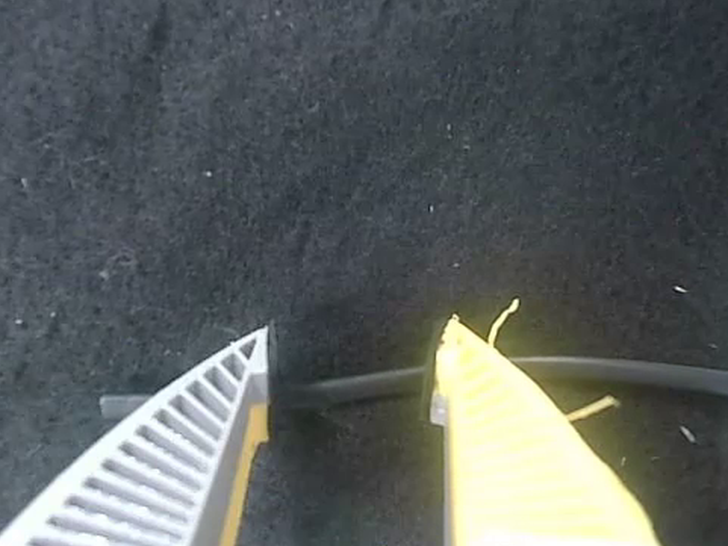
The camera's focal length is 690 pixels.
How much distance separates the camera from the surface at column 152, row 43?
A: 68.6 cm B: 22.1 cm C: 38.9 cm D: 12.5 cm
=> D
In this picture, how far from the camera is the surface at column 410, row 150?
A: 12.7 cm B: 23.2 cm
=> A
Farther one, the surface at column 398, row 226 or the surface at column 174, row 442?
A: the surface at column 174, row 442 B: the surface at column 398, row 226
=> B
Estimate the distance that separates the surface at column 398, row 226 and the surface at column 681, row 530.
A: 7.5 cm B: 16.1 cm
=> A
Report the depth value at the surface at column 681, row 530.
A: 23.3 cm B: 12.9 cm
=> B
